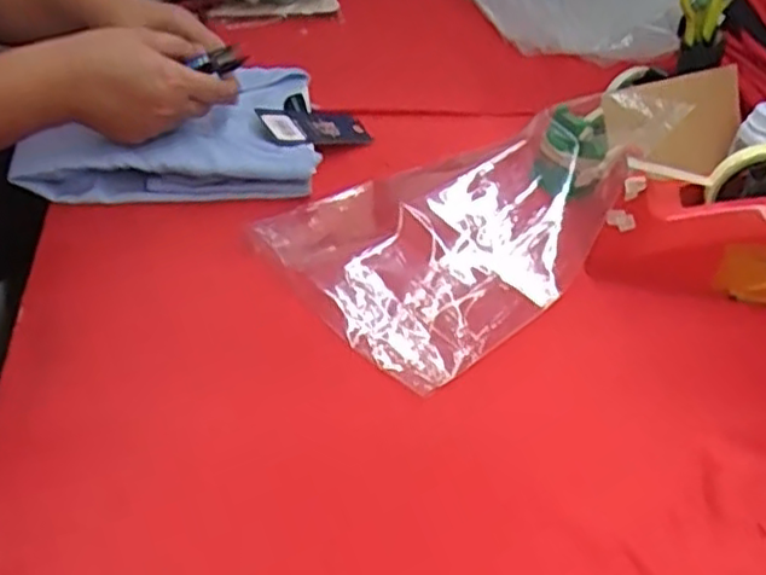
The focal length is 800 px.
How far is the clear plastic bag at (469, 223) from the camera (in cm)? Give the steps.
Endpoints: (277, 263), (690, 106)
Physical size ~ 35.8 cm
Size in pixels = sqrt((690 - 277)**2 + (263 - 106)**2) = 442 px
Distance from the camera = focal length * physical size / size in pixels = 800 * 35.8 / 442 = 64.8 cm
